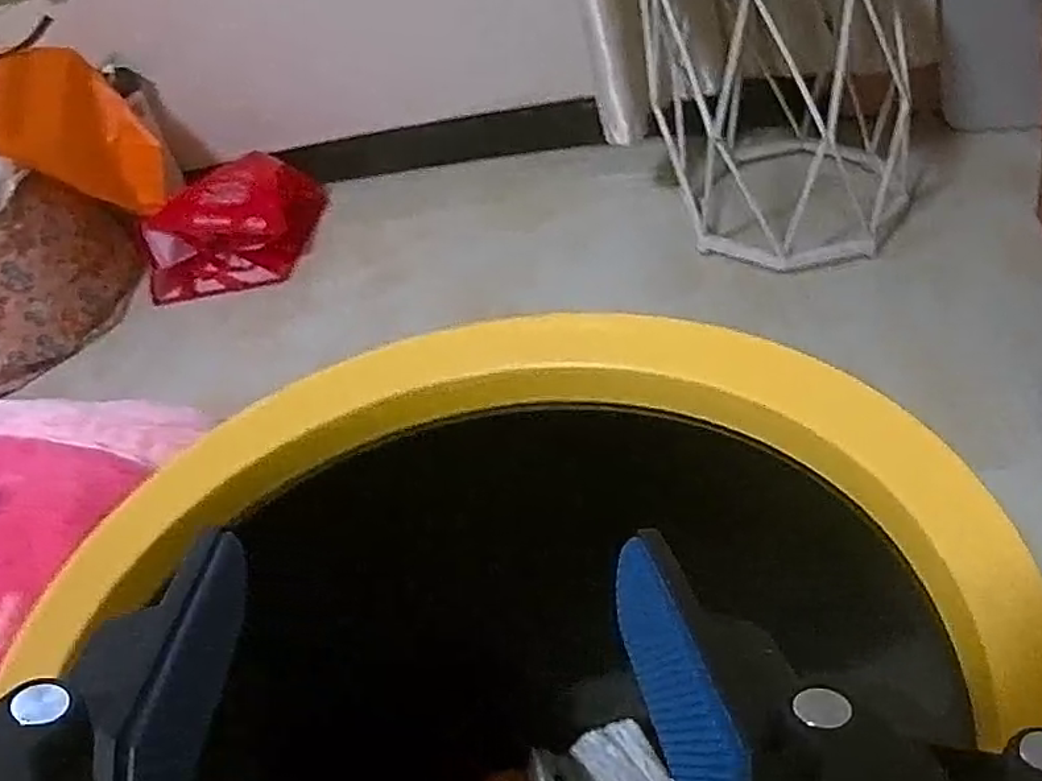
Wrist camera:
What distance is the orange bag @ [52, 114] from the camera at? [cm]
134.2 centimeters
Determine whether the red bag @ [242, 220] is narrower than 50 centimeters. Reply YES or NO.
YES
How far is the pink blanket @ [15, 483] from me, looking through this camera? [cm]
30.8 centimeters
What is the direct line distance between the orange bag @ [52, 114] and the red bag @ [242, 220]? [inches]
16.6 inches
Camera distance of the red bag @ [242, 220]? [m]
1.436 meters
